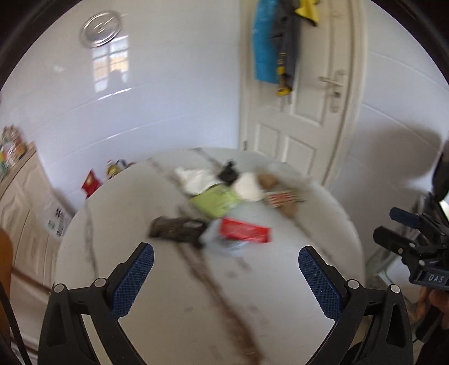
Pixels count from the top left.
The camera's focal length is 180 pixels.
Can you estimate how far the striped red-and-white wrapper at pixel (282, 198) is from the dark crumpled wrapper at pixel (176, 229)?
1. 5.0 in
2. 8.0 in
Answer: 2.
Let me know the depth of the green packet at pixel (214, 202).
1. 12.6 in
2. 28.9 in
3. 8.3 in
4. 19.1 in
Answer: 1.
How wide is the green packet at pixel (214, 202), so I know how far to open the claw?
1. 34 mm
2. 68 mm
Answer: 2.
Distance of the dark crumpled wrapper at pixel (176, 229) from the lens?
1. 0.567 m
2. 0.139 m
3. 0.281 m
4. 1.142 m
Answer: 3.
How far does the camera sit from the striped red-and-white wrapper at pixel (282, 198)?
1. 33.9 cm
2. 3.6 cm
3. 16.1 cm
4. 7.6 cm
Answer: 1.
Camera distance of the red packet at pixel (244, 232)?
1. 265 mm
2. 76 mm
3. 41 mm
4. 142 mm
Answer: 1.
